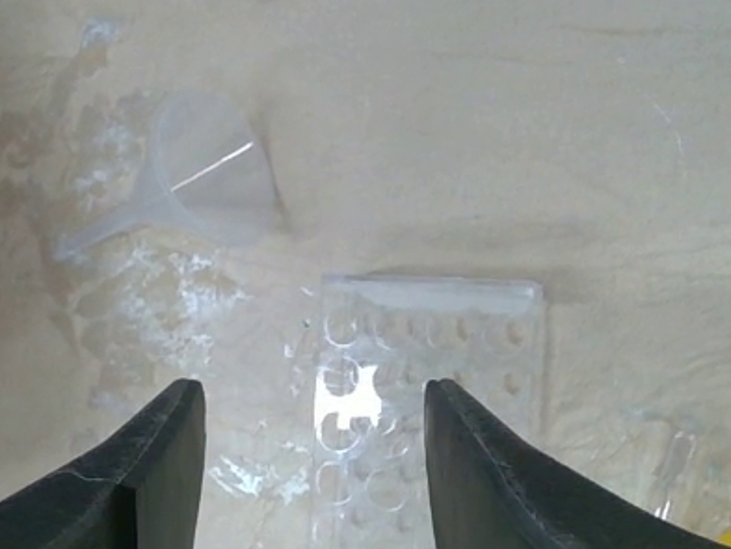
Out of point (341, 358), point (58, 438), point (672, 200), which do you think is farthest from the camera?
point (58, 438)

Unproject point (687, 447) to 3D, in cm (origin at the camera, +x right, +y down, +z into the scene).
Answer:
(11.1, 6.0, 28.4)

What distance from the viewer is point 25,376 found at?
369 mm

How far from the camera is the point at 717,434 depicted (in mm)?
282

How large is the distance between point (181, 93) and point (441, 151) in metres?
0.120

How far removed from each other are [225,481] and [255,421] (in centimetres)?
2.9

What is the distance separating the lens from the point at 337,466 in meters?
0.320

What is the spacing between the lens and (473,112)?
1.032 ft

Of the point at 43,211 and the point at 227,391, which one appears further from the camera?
the point at 43,211

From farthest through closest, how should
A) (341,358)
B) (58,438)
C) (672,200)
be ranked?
(58,438)
(341,358)
(672,200)

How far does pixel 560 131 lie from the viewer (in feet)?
0.999

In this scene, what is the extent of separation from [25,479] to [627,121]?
30.2 cm

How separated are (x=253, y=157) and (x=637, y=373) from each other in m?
0.174

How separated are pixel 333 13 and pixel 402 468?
185 mm

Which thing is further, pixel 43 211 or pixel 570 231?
pixel 43 211

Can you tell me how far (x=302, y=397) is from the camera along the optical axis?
32.7cm

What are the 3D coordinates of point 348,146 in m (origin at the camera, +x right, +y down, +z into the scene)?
(-0.007, -0.051, 0.329)

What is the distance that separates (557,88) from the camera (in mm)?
306

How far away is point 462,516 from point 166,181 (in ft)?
0.901

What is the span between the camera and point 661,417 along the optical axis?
28.7 cm

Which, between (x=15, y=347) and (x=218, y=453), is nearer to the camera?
(x=218, y=453)

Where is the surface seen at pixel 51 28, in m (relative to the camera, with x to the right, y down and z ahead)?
(-0.148, -0.115, 0.377)

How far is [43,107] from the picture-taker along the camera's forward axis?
1.232 feet
